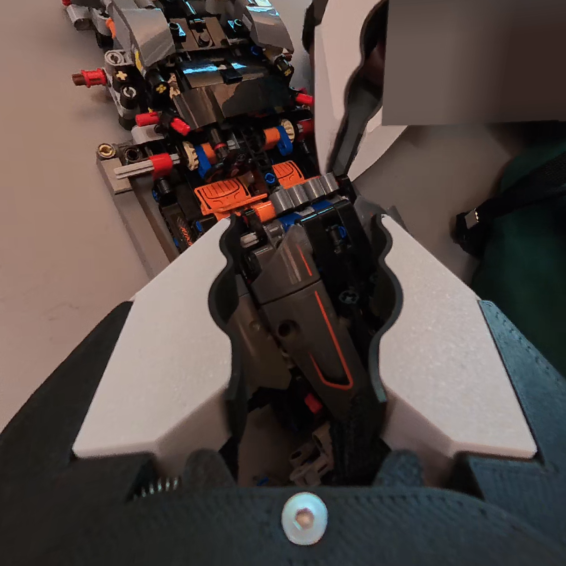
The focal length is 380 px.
distance from camera to the spot at pixel (170, 161) = 15.9 cm
point-to-point distance the spot at pixel (61, 179)–the spot at pixel (170, 161) = 5.1 cm
distance camera to the spot at pixel (164, 2) = 16.7 cm
camera-to-spot at pixel (129, 261) distance = 17.5 cm
point-to-point distance the spot at pixel (206, 216)–the spot at pixel (164, 2) = 10.1 cm
